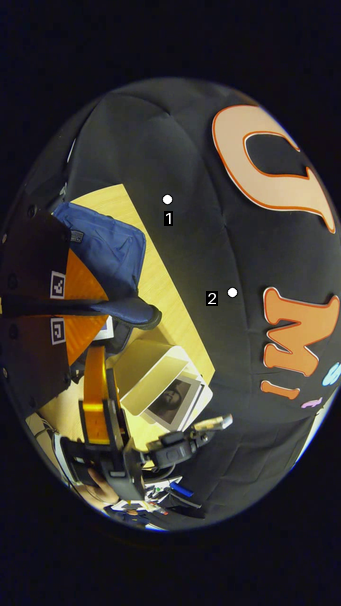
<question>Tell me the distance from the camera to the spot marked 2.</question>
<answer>~400mm.</answer>
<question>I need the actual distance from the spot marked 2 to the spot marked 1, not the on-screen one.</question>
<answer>~339mm.</answer>
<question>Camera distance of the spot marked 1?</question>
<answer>~354mm.</answer>
